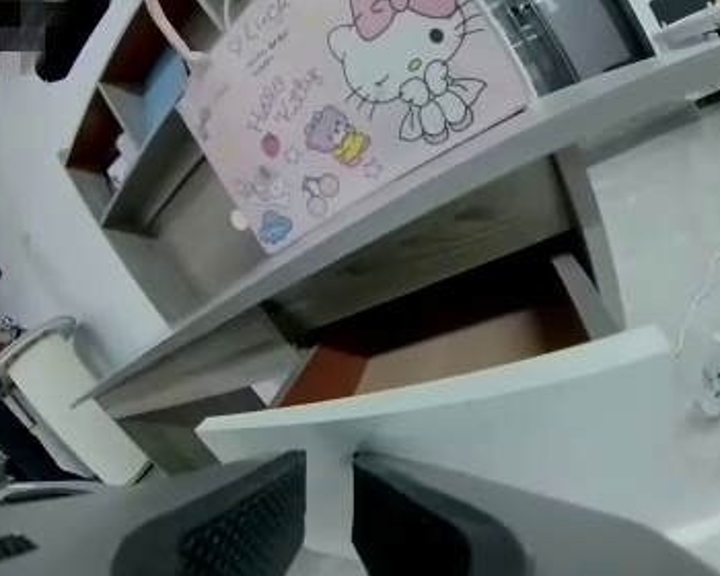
### Does the spot at (206, 494) fall at a range of less than 3.8 centimetres from the camera? (yes/no)
No

### which of the spot at (56, 408) and the spot at (101, 221) does the camera see from farther away
It's the spot at (56, 408).

### Range to the spot at (404, 480), in cm?
Close to 8.1 centimetres.

### Guess how far the spot at (453, 480) is from the lens. [cm]
Its depth is about 7.9 centimetres.

### what is distance of the spot at (447, 27) to the camera
[cm]
It's roughly 21.5 centimetres from the lens.

### Give me the range from the camera to the spot at (402, 29). [cm]
About 22.9 centimetres.

### Straight-line distance, the spot at (101, 221) to the spot at (453, 480), in cm?
The distance is about 94.2 centimetres.

